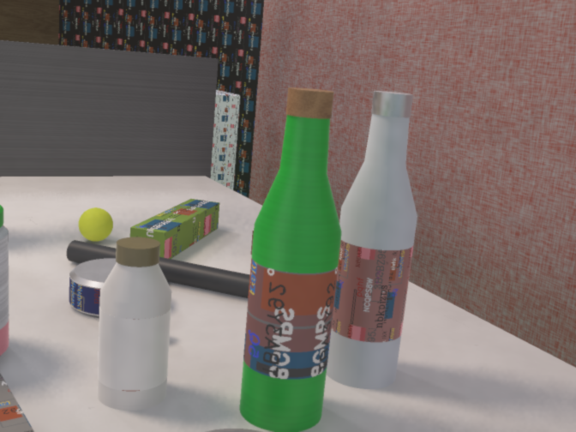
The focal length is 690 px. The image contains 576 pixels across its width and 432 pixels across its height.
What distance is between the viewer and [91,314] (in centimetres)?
63.5

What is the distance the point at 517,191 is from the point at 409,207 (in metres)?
0.349

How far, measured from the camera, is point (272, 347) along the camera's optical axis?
461mm

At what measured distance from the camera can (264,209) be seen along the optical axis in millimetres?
459

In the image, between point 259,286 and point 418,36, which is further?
point 418,36

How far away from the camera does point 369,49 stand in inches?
42.35

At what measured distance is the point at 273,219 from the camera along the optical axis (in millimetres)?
448

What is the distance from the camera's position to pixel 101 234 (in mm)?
862

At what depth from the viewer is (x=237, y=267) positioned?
824 millimetres

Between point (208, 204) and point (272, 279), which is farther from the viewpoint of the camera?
point (208, 204)

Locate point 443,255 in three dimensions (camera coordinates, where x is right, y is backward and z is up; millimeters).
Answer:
(212, -941, -53)

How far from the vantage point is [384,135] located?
517 mm

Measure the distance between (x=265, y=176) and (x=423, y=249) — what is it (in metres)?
0.506

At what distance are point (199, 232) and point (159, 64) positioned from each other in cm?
50.2

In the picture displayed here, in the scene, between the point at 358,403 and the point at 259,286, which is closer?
the point at 259,286

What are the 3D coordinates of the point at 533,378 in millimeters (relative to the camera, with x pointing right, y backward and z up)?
(212, -594, -140)

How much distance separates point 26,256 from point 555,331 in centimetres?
61.0
